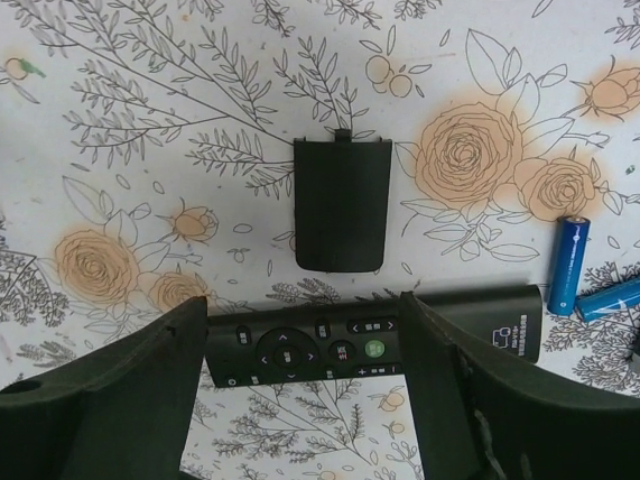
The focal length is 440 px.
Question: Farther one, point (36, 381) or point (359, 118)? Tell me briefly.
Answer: Point (359, 118).

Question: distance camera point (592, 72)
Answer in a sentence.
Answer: It's 0.161 m away.

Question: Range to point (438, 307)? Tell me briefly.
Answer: Around 0.191 m.

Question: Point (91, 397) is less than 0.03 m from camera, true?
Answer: no

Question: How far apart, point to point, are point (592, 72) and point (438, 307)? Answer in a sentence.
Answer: It comes to 0.105 m.

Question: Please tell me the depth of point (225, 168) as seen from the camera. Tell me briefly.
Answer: Depth: 0.181 m.

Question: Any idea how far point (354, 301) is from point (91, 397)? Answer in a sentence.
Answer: It comes to 0.146 m.

